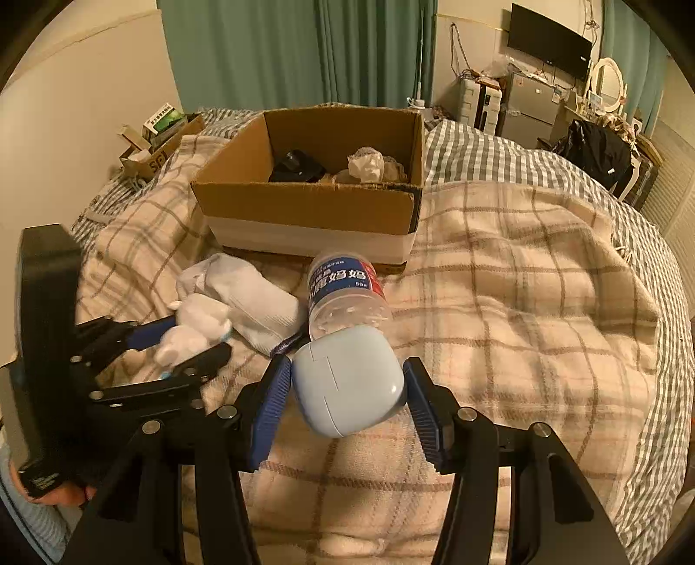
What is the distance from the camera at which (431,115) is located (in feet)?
4.722

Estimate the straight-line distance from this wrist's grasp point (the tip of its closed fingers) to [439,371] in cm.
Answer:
6.9

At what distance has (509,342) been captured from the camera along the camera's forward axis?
0.573 feet

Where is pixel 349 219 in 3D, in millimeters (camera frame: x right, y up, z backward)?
(2, 59, -217)

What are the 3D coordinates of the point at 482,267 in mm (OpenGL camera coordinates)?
(129, 22, -231)

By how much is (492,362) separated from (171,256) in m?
0.348

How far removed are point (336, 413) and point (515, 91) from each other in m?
2.081

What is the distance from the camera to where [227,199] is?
8.64 inches

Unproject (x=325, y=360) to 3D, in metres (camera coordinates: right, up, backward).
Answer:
(-0.009, -0.030, -0.113)

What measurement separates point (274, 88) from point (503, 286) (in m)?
1.691

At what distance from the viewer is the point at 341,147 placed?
339mm

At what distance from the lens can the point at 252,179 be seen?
12.77 inches

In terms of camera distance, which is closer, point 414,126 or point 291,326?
point 291,326

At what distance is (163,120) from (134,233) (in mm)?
452

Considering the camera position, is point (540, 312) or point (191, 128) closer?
point (540, 312)

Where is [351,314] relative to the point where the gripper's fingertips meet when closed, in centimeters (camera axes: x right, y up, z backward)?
(0.2, 2.0, -5.8)

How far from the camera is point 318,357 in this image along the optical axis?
0.114 m

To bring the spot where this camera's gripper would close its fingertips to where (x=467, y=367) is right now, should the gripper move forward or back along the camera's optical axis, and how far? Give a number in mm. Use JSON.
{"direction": "forward", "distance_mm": 33}

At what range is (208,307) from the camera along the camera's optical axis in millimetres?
177

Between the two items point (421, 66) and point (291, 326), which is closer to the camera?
point (291, 326)

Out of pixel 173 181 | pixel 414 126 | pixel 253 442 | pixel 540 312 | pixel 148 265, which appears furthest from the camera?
pixel 173 181

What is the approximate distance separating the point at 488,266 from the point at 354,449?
0.198m

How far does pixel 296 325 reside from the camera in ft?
0.686

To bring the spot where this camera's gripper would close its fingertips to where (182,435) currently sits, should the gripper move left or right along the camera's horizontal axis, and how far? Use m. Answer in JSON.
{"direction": "left", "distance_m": 0.053}

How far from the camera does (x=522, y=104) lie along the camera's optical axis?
1.197m

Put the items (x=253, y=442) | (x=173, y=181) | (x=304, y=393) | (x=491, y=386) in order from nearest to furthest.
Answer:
1. (x=253, y=442)
2. (x=304, y=393)
3. (x=491, y=386)
4. (x=173, y=181)

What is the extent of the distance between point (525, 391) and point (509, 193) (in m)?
0.249
